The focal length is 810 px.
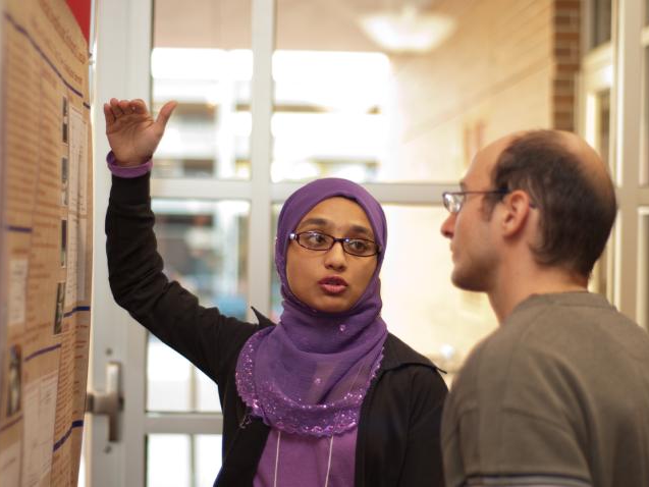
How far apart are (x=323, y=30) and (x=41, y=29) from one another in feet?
4.61

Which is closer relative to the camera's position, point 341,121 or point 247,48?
point 247,48

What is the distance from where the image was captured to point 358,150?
2.83 meters

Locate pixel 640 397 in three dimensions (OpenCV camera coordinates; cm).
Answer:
(41, 20, 104)

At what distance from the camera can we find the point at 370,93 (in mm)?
2782

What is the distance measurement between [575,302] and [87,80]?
1.01m

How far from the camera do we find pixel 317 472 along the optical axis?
60.8 inches

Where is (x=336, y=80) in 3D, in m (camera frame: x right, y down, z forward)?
(0.04, -0.51, 2.54)

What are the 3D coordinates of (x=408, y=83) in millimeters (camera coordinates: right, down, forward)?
(365, -701, 3534)

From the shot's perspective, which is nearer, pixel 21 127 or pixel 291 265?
pixel 21 127

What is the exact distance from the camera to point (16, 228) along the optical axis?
41.3 inches

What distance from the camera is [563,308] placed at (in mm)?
1083

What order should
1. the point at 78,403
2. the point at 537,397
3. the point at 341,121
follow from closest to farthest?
the point at 537,397 < the point at 78,403 < the point at 341,121

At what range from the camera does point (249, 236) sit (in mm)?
1984

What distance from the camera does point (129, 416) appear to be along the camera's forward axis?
198 centimetres

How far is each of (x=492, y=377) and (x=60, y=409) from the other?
2.49 ft

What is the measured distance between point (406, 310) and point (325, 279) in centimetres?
112

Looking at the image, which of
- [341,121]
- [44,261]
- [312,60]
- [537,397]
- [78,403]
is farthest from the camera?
[341,121]

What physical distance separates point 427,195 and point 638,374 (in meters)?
1.06

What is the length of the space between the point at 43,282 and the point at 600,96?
2.07 metres

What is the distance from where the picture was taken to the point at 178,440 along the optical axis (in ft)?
6.73

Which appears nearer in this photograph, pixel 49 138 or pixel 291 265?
pixel 49 138

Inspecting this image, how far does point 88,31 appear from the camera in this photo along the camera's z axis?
63.5 inches
